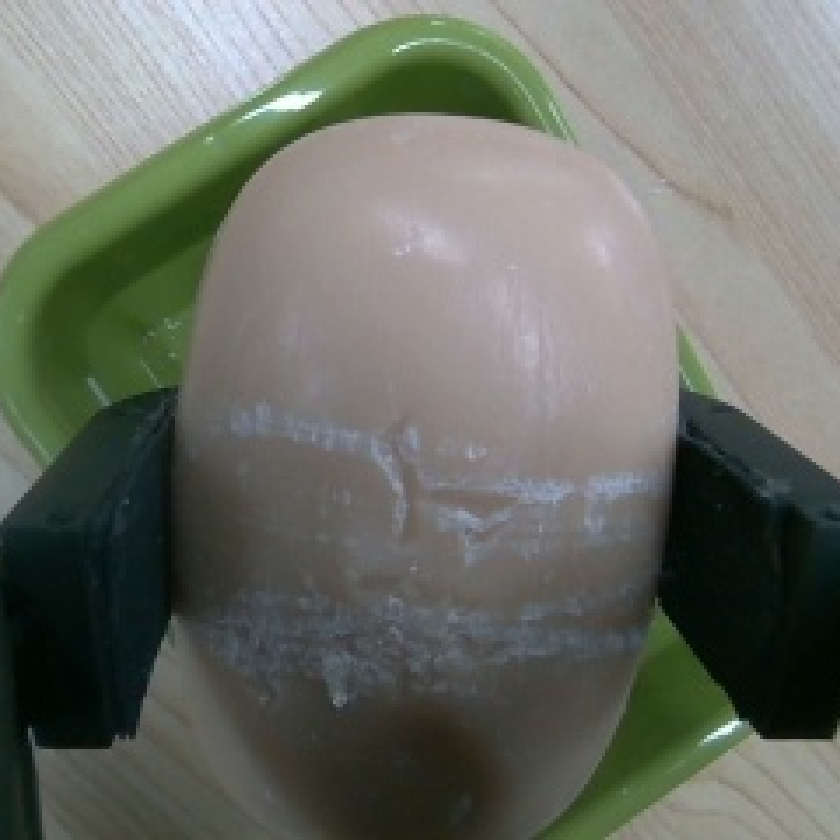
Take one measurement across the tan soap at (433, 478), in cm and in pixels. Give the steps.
Physical size ≈ 5.6 cm
Opposite edges: (175, 465), (667, 491)
Apparent size = √((667 - 175)² + (491 - 465)²) = 493 px
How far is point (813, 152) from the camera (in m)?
0.159
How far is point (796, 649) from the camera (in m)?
0.072
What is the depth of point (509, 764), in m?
0.082
